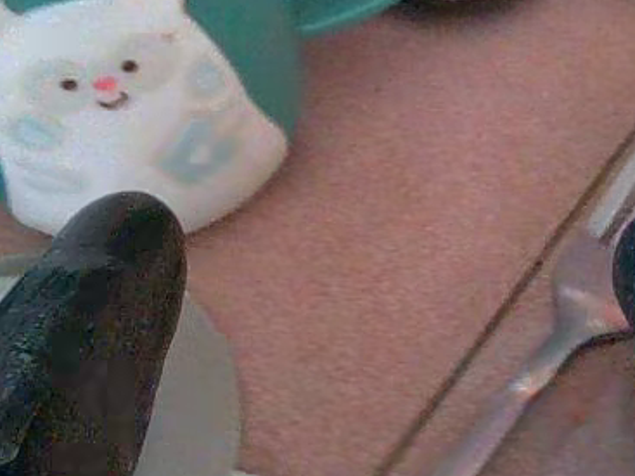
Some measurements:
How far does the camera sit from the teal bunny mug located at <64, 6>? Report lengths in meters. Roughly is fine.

0.10 meters

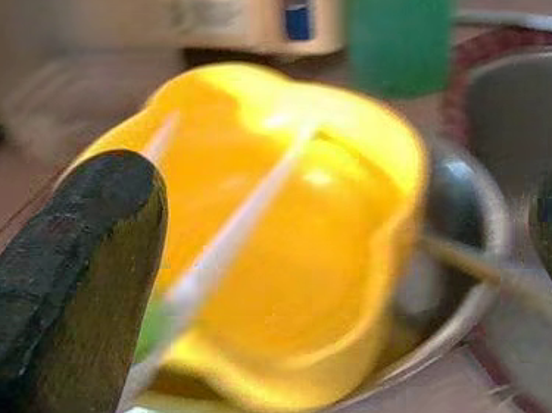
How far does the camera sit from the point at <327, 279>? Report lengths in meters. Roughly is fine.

0.19 meters

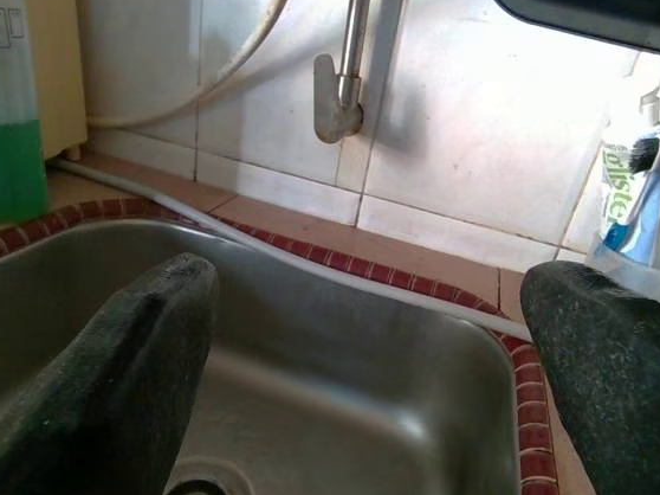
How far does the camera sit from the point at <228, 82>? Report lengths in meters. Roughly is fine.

0.47 meters

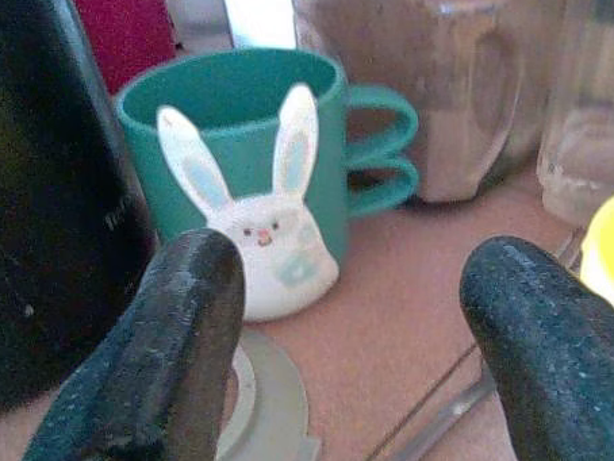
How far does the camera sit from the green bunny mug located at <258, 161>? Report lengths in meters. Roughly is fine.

0.17 meters

